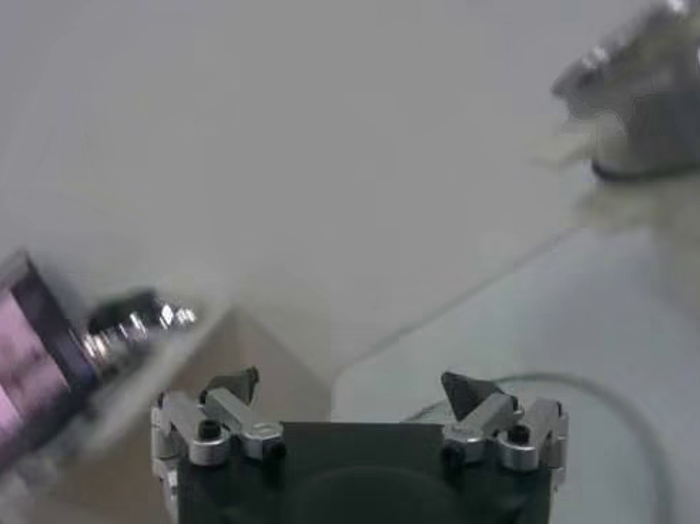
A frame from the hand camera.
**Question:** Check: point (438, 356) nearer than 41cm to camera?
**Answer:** Nope

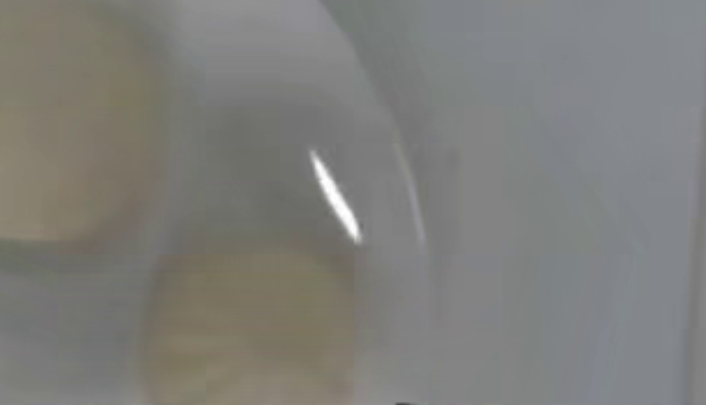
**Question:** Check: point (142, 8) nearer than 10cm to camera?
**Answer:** Nope

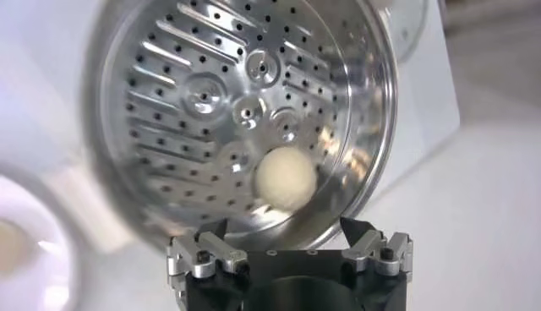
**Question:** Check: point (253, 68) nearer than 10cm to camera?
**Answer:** Nope

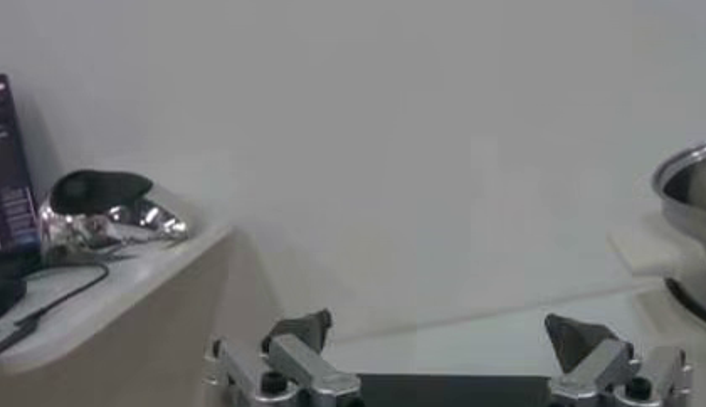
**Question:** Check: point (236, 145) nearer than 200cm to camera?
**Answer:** Yep

